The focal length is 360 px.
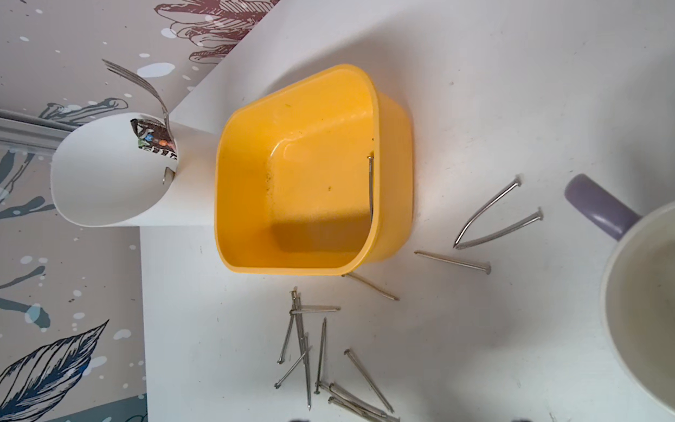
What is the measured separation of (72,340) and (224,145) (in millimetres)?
522

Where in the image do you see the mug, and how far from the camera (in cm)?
(611, 276), 13.1 cm

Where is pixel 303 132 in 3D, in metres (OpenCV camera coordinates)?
(-0.034, -0.083, 0.440)

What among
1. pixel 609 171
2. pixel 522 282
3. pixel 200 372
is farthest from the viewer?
pixel 200 372

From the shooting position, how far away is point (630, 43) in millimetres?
213

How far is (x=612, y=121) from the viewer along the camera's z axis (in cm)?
21.6

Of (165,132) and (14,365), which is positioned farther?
(14,365)

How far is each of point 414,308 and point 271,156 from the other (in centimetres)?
26.2

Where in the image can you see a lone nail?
[370,184]

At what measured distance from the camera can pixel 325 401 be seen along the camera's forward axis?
1.278ft

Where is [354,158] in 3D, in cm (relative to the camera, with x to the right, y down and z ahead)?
(2.1, -5.0, 38.3)

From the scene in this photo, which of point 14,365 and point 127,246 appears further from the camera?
point 127,246

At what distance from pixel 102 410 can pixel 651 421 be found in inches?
33.20

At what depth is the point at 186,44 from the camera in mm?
605

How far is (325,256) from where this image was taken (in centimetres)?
39.2

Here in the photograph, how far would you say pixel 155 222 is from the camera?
45.5 centimetres

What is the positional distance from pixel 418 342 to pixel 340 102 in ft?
0.740

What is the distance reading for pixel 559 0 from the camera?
249mm

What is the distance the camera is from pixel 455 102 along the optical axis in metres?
0.305
